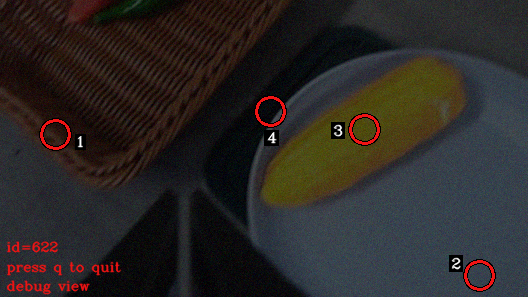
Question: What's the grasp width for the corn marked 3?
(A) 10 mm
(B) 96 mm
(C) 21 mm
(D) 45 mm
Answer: (D) 45 mm

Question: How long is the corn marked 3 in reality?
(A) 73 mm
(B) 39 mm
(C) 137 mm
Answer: (C) 137 mm

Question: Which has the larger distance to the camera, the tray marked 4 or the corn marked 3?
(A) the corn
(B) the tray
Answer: (B) the tray

